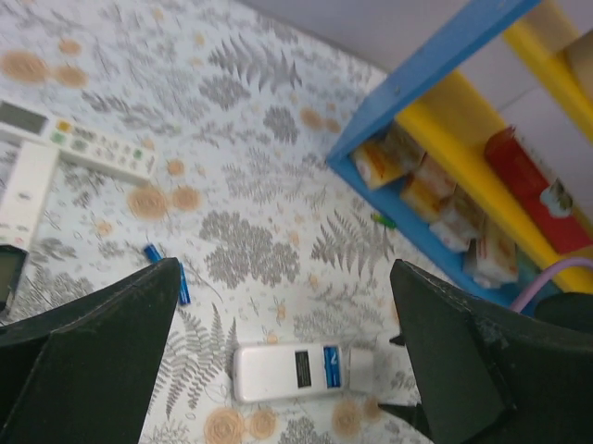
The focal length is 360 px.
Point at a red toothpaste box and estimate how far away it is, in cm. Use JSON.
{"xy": [540, 193], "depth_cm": 47.5}
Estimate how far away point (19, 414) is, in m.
0.064
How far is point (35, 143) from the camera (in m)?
0.321
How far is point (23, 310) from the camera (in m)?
0.294
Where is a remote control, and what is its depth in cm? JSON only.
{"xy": [91, 148], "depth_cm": 34.9}
